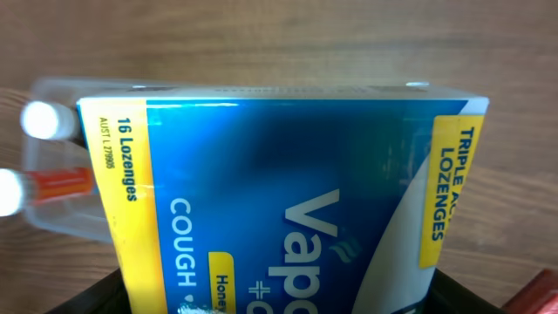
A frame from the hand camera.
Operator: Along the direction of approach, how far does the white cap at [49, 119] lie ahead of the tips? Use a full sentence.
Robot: Only counting the approach direction, the white cap at [49, 119] is forward of the fingertip plane by 13.9 cm.
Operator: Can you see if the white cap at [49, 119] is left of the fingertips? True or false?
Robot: true
